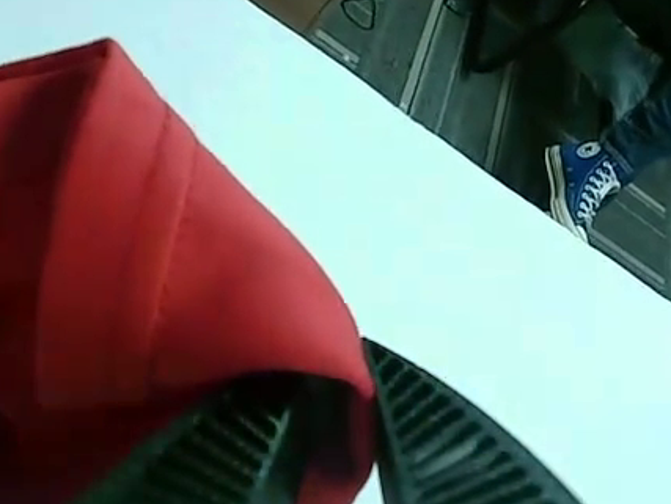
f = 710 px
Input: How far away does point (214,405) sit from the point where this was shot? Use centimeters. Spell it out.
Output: Eleven centimetres
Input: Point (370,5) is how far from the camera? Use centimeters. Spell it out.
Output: One hundred fifty-four centimetres
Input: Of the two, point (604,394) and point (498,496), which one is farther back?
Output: Point (604,394)
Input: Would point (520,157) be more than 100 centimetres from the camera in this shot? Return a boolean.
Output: True
